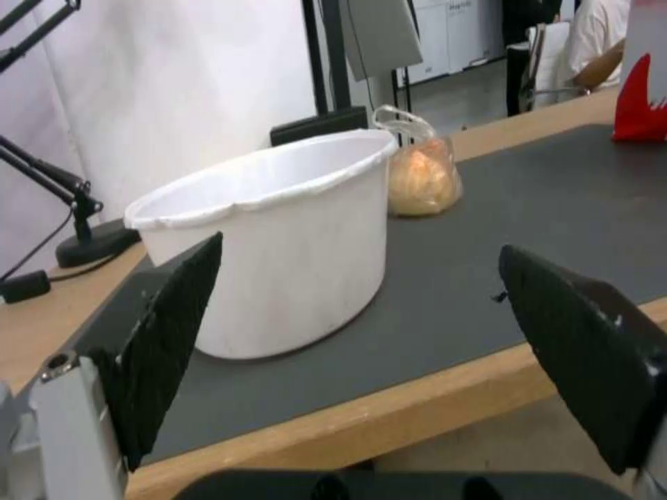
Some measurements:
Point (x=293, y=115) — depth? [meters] 0.796
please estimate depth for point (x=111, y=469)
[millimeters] 63
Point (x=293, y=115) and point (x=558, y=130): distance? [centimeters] 54.1
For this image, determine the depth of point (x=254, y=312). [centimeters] 23.3
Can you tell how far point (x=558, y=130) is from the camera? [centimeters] 60.9
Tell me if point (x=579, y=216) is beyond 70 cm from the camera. No
